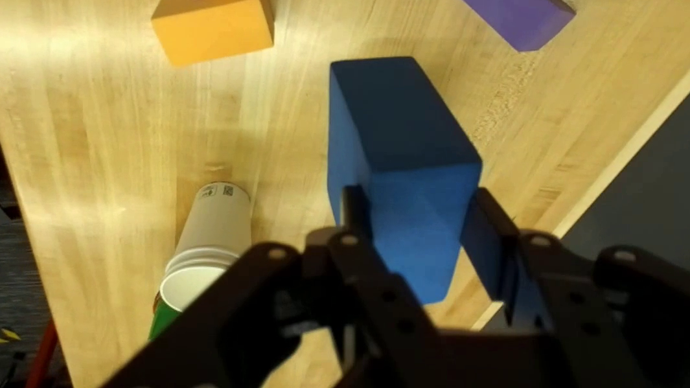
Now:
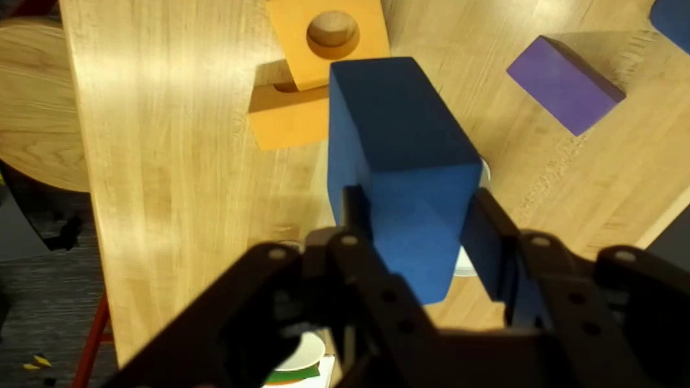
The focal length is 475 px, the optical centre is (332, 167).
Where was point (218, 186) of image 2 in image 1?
[137, 118]
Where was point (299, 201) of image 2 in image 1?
[229, 135]
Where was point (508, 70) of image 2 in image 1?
out of view
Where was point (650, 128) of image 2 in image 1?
[602, 54]
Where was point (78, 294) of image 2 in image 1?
hidden
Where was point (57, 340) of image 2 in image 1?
[26, 313]
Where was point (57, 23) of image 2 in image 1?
out of view
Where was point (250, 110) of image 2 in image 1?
[153, 17]
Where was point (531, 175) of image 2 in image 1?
[478, 108]
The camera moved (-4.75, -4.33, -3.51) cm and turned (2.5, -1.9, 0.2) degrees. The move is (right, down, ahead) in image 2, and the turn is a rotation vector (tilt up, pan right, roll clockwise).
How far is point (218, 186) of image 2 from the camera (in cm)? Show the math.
Same point in image 1: (137, 118)
Lens distortion: small
Corrected for the turn = (137, 118) rotated by (-2.5, 1.9, -0.2) degrees = (156, 140)
Shift in x = 156 - 218 = -62 px
Pixels from centre = 156 - 332 = -176 px
Depth = (focal length * move right - pixels from centre * move ahead) / shift = (475 * (-4.75) - (-176) * (-3.51)) / (-62) = (-2256.25 - 617.76) / (-62) = -2874.01 / (-62) = 46.4 cm
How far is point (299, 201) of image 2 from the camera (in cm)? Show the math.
Same point in image 1: (229, 135)
Lens distortion: small
Corrected for the turn = (229, 135) rotated by (-2.5, 1.9, -0.2) degrees = (245, 156)
Shift in x = 245 - 299 = -54 px
Pixels from centre = 245 - 332 = -87 px
Depth = (focal length * move right - pixels from centre * move ahead) / shift = (475 * (-4.75) - (-87) * (-3.51)) / (-54) = (-2256.25 - 305.37) / (-54) = -2561.62 / (-54) = 47.4 cm
